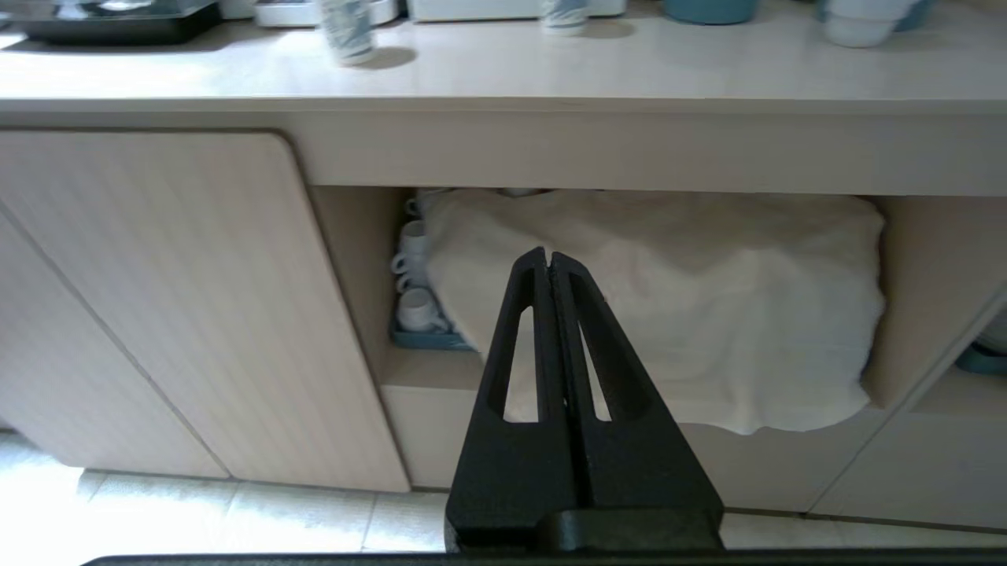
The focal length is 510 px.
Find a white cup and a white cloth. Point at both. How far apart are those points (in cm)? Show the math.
White cup: pixel (418, 313), depth: about 87.4 cm
White cloth: pixel (735, 273), depth: about 74.9 cm
Offset across the image: about 49.1 cm
Depth offset = 87.4 - 74.9 = 12.5 cm
Total distance = sqrt(offset across the image^2 + depth offset^2) = sqrt(49.1^2 + 12.5^2) = 50.7 cm
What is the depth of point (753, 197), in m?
0.822
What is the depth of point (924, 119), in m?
0.476
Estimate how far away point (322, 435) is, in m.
0.951
